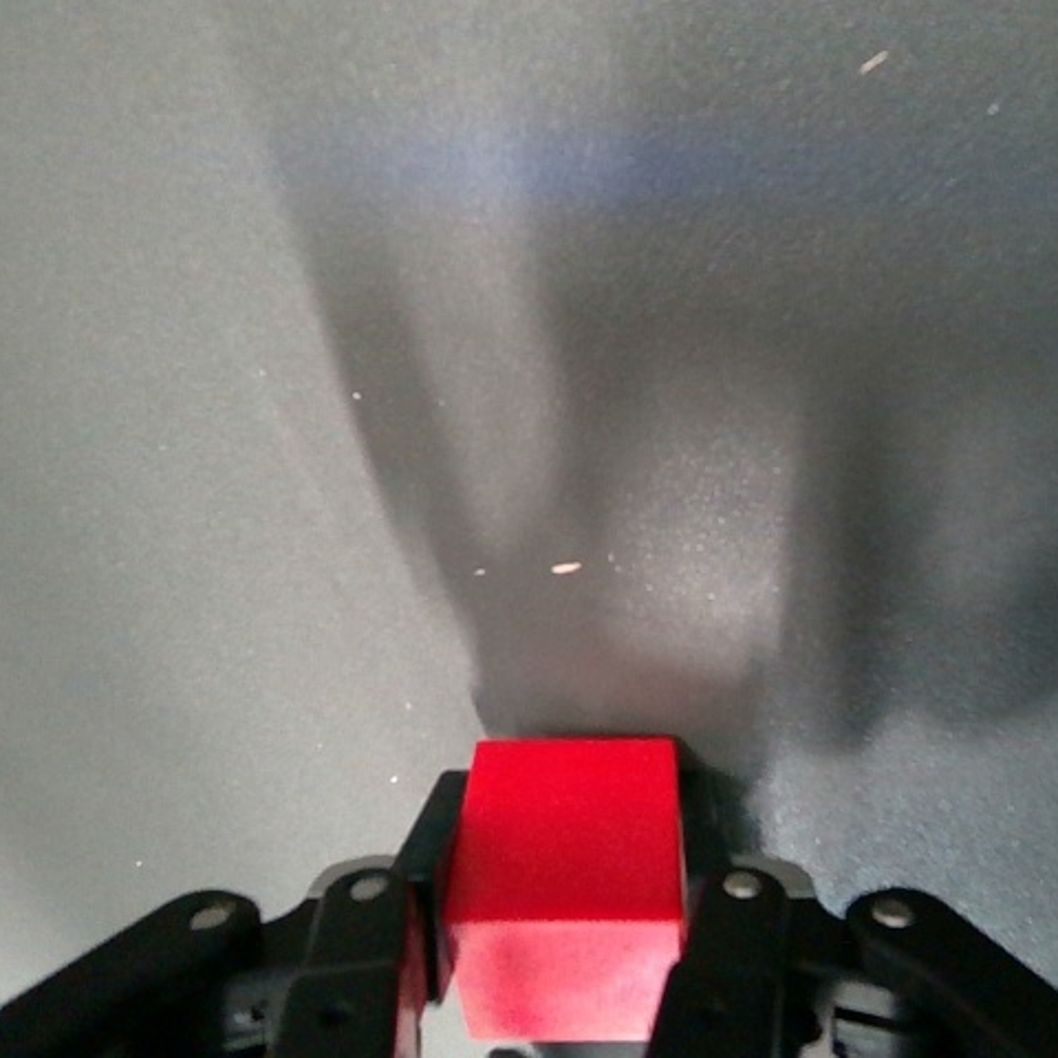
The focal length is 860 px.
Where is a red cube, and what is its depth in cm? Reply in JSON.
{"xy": [567, 884], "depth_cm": 12.2}
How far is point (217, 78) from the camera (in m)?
0.101
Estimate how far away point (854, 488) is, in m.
0.111
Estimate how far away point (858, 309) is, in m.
0.097
